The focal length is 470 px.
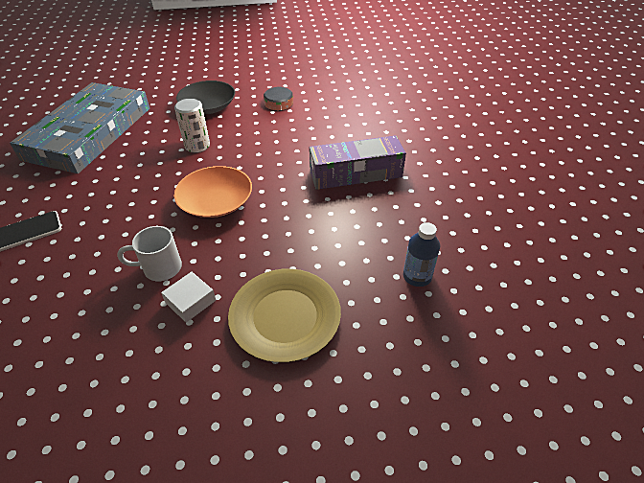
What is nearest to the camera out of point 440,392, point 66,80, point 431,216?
point 440,392

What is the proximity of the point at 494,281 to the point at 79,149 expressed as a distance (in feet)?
3.287

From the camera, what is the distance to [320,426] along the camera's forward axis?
71.6cm

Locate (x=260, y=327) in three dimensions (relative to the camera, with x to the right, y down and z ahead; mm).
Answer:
(-110, 154, 837)

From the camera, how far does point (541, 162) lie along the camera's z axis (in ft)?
3.848

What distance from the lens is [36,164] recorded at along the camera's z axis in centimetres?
118.0

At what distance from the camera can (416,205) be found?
3.493 ft

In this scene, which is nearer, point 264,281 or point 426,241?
point 426,241

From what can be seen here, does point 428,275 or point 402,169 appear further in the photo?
point 402,169

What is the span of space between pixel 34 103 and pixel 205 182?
2.305 ft

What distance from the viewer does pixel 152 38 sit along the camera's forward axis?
1702mm

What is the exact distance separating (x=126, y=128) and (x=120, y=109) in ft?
0.173

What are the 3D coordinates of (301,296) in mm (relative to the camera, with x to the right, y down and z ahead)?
(-39, 104, 883)

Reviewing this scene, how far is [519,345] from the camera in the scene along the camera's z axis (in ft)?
2.666

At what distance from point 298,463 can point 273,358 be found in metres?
0.168

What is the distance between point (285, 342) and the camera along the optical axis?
81.4 centimetres

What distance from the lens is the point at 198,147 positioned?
47.12 inches
